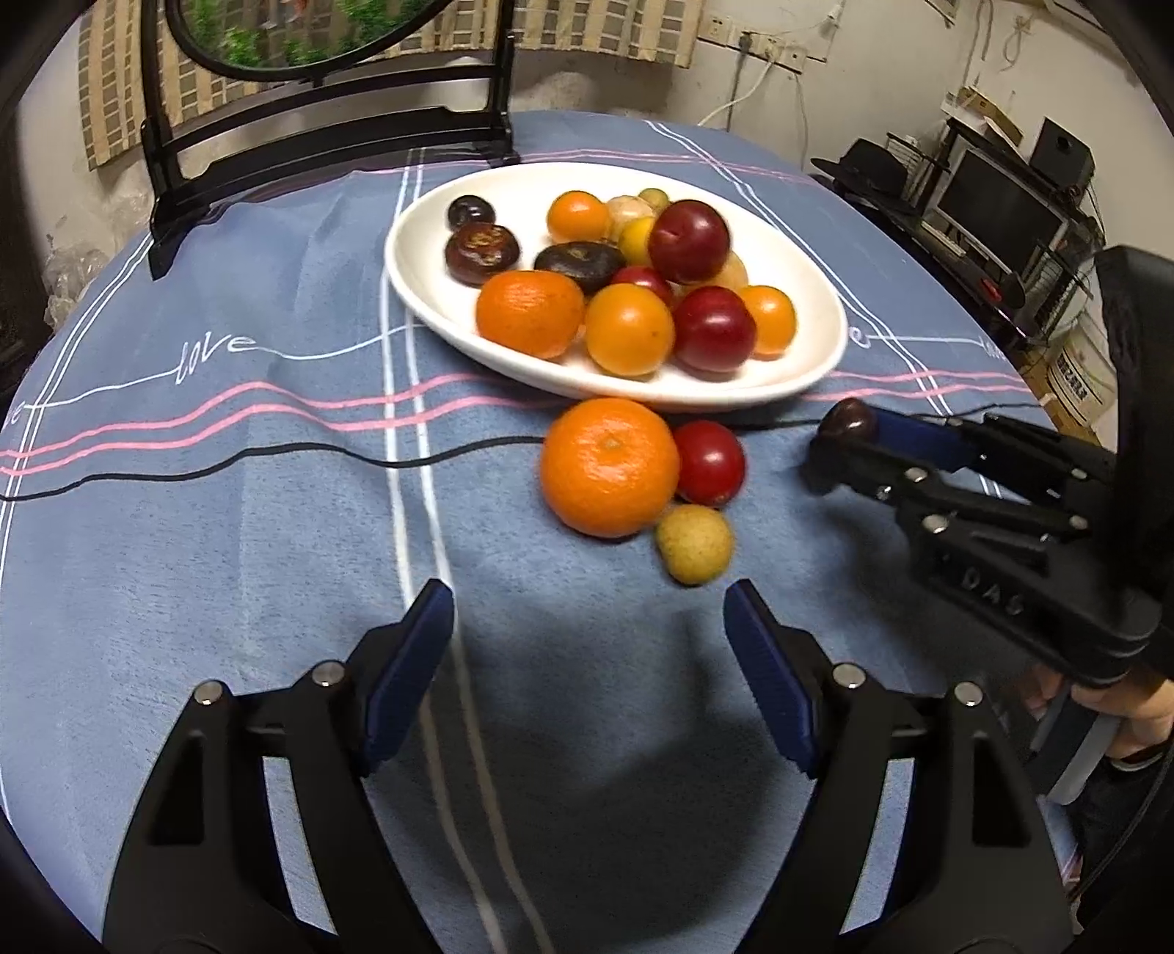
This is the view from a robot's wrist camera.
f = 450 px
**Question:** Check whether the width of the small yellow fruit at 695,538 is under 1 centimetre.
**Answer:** No.

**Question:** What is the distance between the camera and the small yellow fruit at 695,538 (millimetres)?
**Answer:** Its depth is about 136 millimetres.

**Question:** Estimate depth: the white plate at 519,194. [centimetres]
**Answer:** Looks like 26.8 centimetres.

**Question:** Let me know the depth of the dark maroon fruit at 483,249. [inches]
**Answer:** 8.1 inches, roughly.

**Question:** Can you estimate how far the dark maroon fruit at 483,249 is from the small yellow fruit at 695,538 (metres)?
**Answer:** Estimated: 0.173 metres.

